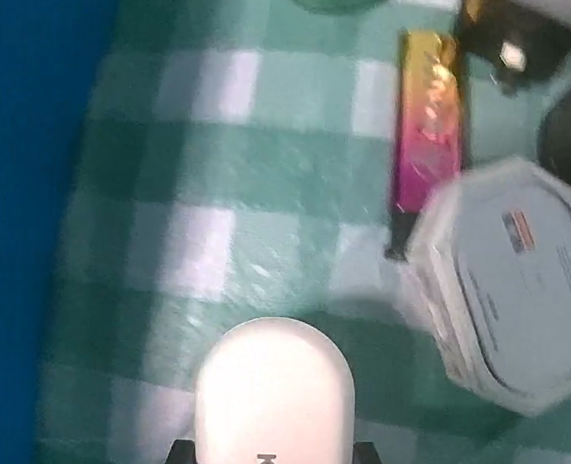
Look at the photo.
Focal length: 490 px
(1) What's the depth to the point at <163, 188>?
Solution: 0.164 meters
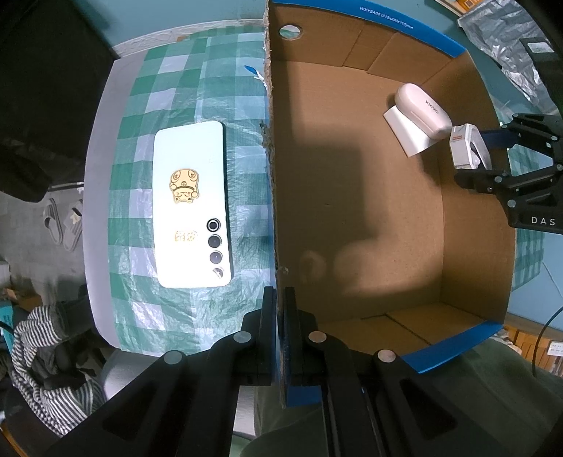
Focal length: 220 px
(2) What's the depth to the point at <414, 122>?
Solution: 0.192 meters
